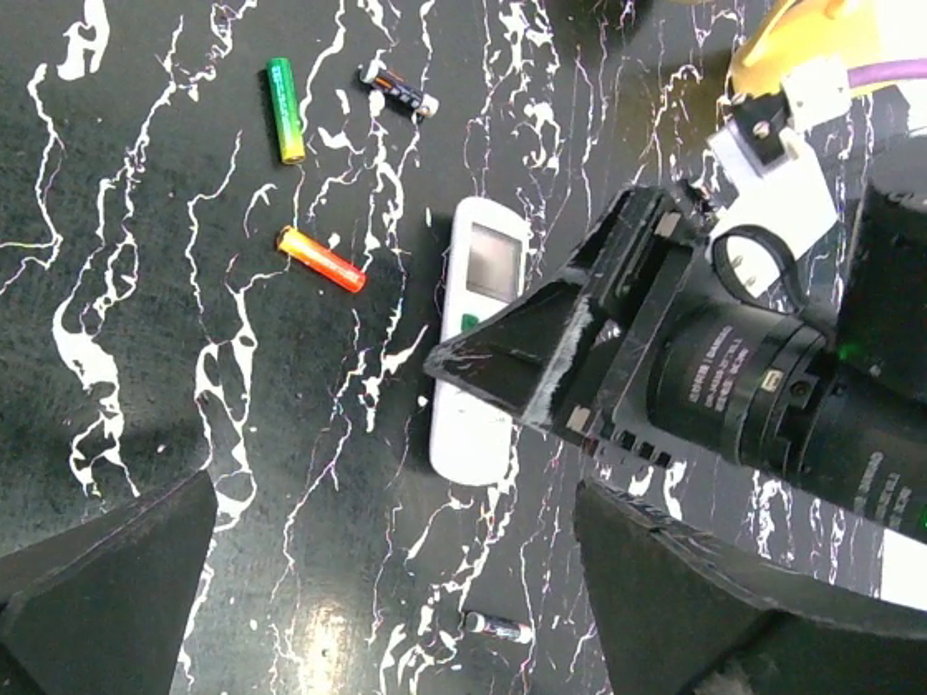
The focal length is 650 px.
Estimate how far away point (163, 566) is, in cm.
11.9
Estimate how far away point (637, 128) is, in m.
0.442
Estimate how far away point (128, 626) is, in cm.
10.4
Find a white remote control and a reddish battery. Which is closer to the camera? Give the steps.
White remote control: pixel (490, 233), depth ≈ 33.2 cm
Reddish battery: pixel (294, 241), depth ≈ 28.1 cm
Compare the depths: 28.1 < 33.2
Closer to the camera: reddish battery
